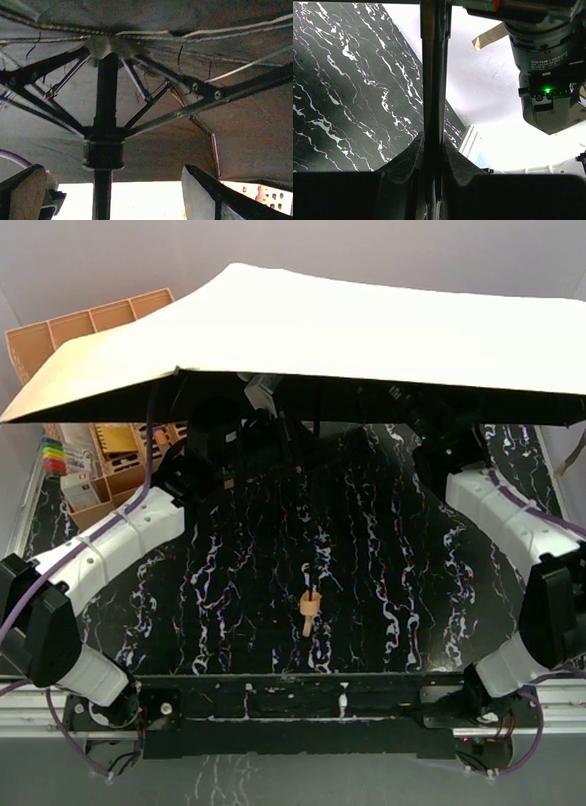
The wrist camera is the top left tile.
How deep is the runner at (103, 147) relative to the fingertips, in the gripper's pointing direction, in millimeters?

11 mm more.

